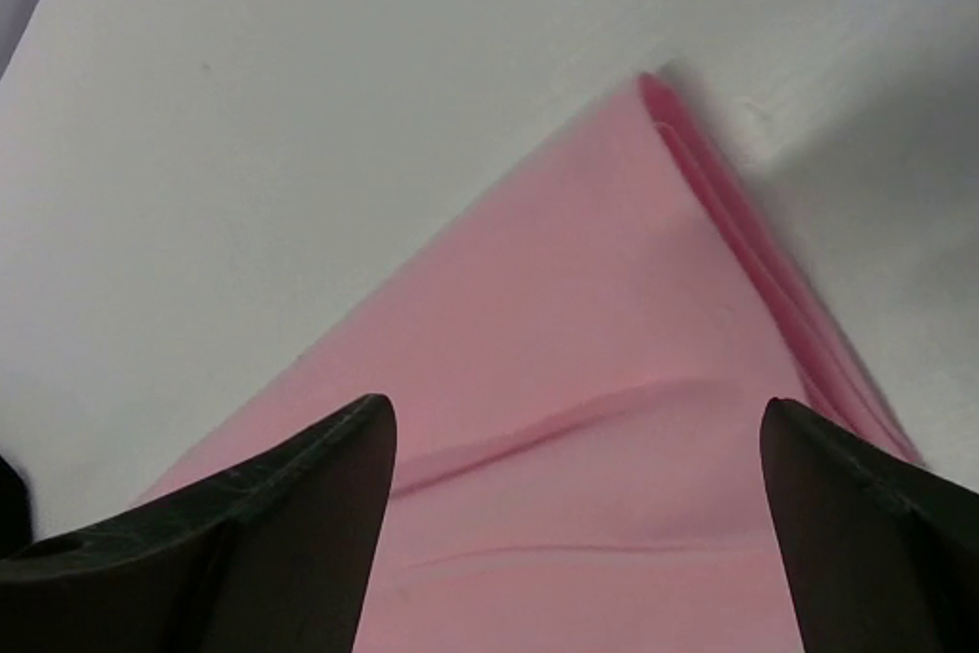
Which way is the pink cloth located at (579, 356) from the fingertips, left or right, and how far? right by 3 millimeters
